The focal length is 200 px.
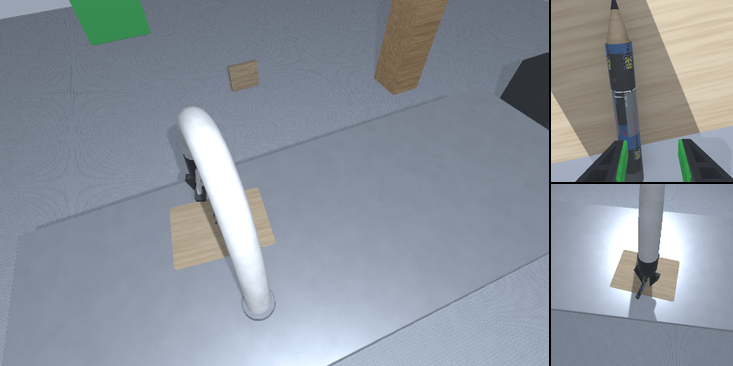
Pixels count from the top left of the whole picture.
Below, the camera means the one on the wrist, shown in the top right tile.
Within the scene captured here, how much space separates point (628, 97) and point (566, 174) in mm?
104

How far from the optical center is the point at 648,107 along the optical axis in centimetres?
16.3

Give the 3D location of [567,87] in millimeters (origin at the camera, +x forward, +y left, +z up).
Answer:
(157, 58, 3)

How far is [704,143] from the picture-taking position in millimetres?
175

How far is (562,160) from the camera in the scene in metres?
0.181

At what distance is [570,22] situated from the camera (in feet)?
0.460

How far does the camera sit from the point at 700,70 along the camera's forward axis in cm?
15.2

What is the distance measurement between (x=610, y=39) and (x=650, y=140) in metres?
0.093

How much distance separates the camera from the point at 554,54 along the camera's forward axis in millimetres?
148

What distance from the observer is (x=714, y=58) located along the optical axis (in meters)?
0.149

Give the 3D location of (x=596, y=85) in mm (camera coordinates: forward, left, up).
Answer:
(156, 36, 4)

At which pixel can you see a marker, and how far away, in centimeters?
(624, 92), 13.9 centimeters

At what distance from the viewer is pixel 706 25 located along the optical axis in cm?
14.0

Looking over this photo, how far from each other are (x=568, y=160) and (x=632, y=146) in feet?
0.218
